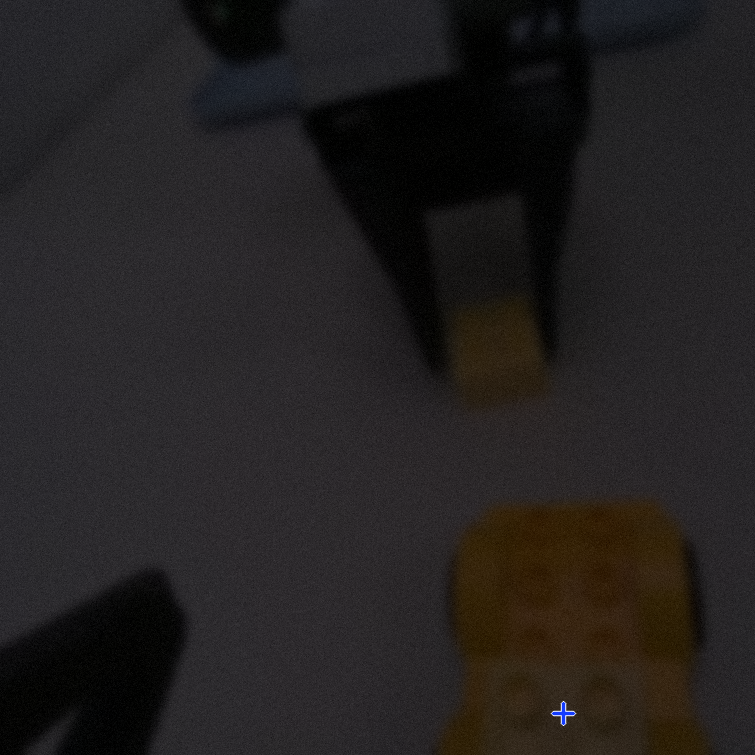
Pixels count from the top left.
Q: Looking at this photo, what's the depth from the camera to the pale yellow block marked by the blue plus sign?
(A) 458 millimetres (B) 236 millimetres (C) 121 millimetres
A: C
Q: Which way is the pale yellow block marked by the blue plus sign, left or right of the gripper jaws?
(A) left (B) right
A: B
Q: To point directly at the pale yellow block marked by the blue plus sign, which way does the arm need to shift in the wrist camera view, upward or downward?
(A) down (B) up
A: A
